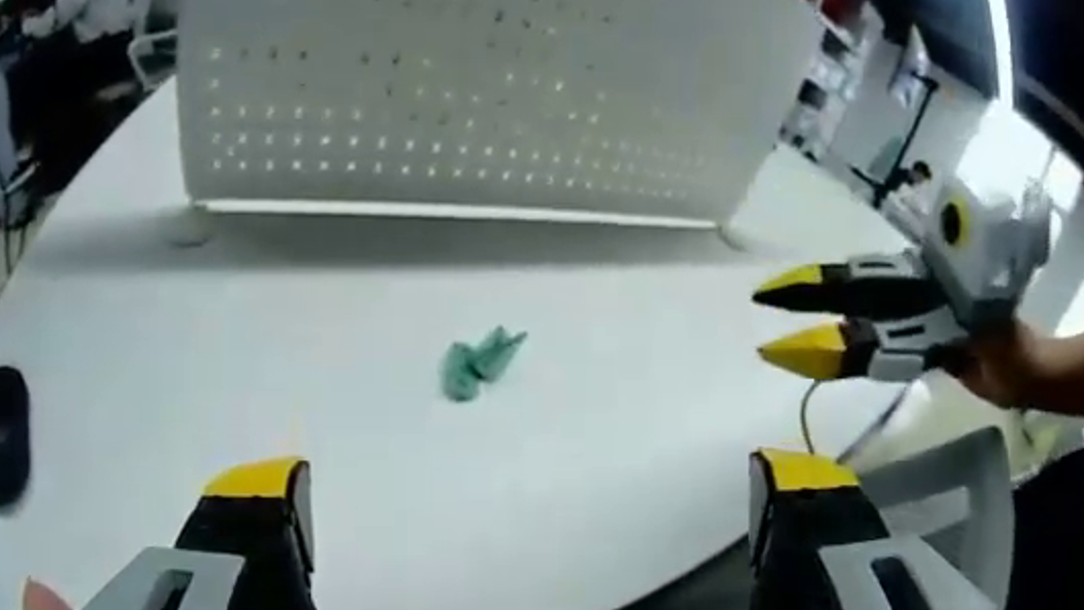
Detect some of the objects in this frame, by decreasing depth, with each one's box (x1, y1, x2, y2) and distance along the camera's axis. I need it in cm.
1. green plastic hook: [470, 328, 528, 383]; 31.0 cm
2. green plastic hook: [442, 344, 481, 403]; 27.9 cm

